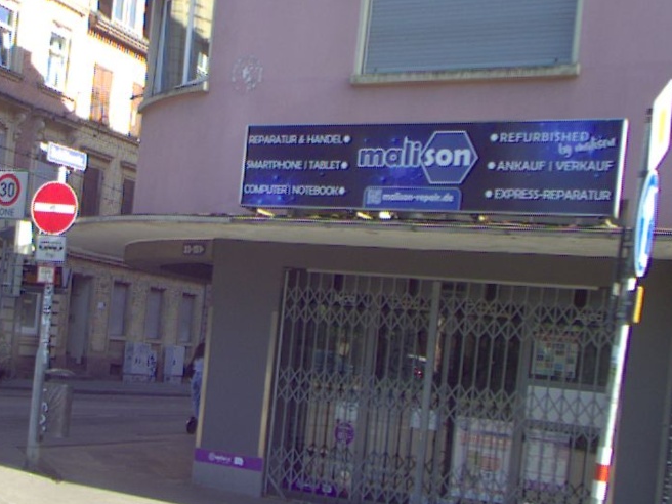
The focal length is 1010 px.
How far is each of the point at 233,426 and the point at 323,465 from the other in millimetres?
1139

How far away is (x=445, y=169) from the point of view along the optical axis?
384 inches

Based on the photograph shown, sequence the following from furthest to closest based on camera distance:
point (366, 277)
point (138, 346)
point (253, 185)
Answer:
point (138, 346) → point (366, 277) → point (253, 185)

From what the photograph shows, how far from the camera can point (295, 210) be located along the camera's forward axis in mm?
10234

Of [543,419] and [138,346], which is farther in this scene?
[138,346]

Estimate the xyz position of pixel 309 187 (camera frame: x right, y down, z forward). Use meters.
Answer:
(-0.28, -0.60, 10.17)

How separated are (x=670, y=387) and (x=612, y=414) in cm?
67

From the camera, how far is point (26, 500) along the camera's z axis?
9.19 metres

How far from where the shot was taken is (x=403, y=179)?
9.86m

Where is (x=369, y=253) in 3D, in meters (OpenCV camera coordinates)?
(0.32, 0.03, 11.28)

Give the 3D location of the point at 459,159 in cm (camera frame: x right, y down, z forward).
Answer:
(106, -79, 972)

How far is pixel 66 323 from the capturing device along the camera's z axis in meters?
32.1

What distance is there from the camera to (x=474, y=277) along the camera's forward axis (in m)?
10.9

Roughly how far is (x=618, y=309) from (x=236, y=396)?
13.4 feet

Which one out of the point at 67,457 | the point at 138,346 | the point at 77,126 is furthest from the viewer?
the point at 138,346

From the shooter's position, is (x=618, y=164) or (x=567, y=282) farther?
(x=567, y=282)

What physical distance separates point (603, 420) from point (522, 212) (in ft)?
8.65

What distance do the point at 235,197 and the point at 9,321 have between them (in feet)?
64.7

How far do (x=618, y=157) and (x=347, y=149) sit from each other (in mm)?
2350

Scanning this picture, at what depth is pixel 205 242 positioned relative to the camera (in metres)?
12.0

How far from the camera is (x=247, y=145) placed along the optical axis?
39.3 feet

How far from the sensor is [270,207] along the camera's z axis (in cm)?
1026

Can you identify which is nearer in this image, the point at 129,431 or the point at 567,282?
the point at 567,282
